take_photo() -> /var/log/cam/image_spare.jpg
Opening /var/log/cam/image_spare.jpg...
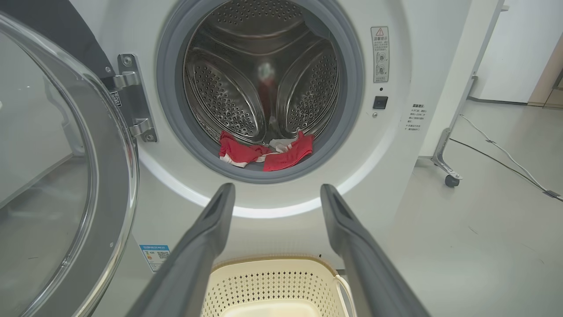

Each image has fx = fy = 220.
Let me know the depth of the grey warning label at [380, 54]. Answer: 12.3 inches
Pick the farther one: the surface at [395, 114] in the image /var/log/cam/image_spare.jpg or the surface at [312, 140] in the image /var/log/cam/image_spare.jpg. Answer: The surface at [312, 140] in the image /var/log/cam/image_spare.jpg
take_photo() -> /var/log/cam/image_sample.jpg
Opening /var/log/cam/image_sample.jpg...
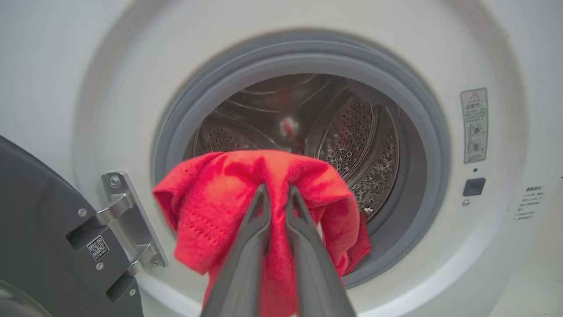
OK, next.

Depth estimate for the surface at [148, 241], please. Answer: 10.4 inches
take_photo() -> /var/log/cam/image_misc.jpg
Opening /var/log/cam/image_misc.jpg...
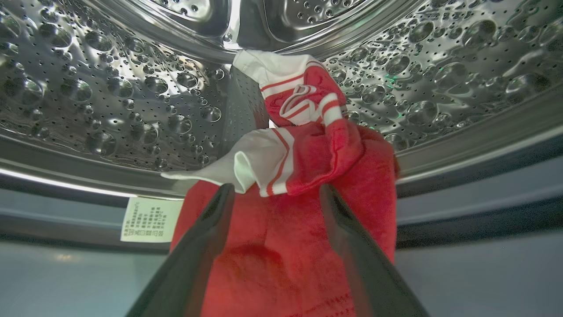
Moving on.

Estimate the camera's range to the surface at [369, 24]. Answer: 11.1 inches
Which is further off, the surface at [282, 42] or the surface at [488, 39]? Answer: The surface at [282, 42]
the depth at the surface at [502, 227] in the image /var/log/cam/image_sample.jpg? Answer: 9.2 inches
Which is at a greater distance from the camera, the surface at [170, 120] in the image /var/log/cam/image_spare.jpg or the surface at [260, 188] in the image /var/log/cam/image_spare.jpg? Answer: The surface at [260, 188] in the image /var/log/cam/image_spare.jpg
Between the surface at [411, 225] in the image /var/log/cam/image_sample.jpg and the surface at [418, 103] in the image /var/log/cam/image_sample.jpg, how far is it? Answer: 5.9 inches
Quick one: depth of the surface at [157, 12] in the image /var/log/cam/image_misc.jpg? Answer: 10.8 inches
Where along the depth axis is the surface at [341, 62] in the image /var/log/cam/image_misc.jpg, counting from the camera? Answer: 12.0 inches
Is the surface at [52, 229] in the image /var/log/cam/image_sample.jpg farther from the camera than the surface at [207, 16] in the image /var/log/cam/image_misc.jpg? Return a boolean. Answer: False
